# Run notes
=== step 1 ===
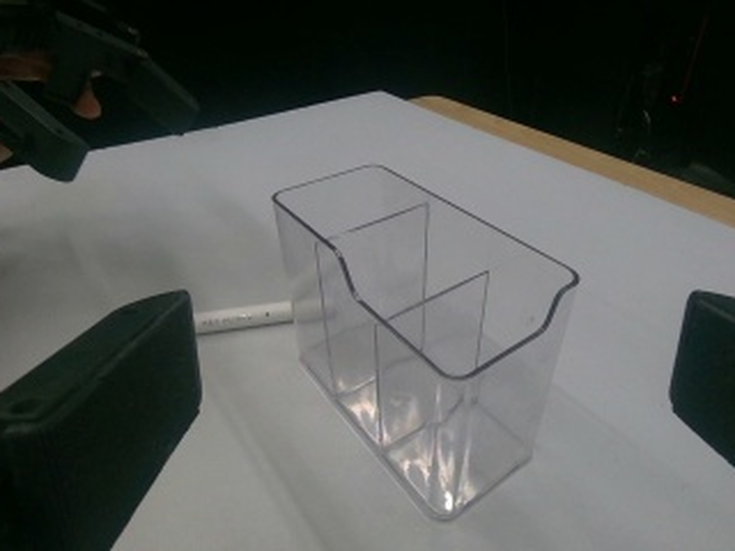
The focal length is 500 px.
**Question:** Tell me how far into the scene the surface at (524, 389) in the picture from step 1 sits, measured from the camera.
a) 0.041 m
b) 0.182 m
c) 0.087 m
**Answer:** b)

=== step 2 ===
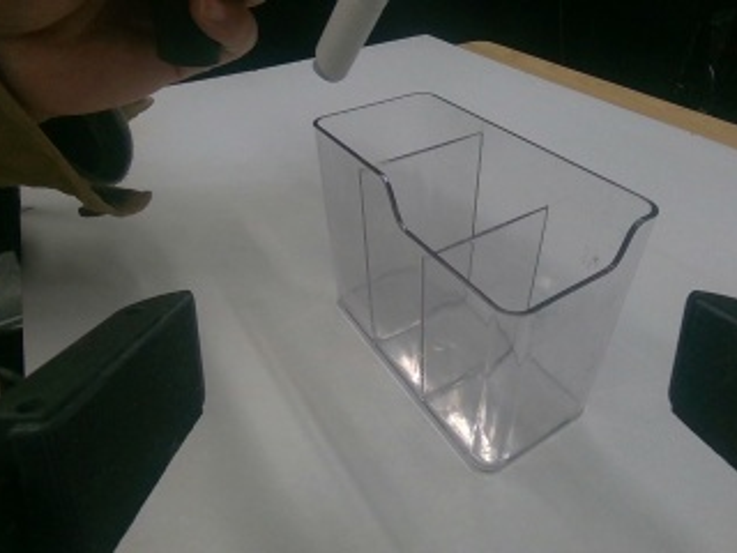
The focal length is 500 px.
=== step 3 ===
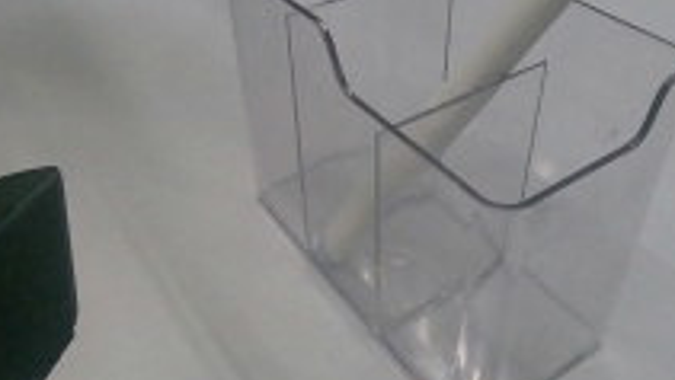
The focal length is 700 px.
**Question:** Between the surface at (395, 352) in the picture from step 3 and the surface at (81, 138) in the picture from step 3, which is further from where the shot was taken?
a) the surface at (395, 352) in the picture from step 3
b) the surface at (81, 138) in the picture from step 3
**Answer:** b)

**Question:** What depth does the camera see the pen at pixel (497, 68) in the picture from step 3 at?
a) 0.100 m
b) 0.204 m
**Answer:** b)

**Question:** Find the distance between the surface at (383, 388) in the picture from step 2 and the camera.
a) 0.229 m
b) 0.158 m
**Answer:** a)

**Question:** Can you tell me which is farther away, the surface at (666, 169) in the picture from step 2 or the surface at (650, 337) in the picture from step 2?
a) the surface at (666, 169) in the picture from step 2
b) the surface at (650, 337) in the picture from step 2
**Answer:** a)

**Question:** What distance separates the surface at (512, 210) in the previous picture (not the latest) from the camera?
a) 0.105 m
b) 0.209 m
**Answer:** b)

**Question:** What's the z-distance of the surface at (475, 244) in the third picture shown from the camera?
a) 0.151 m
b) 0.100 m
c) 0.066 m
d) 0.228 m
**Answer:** a)

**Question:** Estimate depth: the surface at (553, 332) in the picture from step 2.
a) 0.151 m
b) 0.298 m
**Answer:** a)

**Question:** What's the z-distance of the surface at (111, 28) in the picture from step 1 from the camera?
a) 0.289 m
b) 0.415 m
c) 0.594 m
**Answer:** a)

